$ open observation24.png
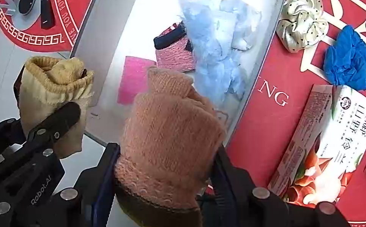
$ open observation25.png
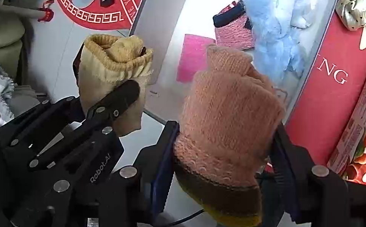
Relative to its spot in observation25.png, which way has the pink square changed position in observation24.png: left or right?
Left
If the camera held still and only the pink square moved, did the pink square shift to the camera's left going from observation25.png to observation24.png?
Yes
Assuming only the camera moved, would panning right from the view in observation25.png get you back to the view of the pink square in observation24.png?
Yes
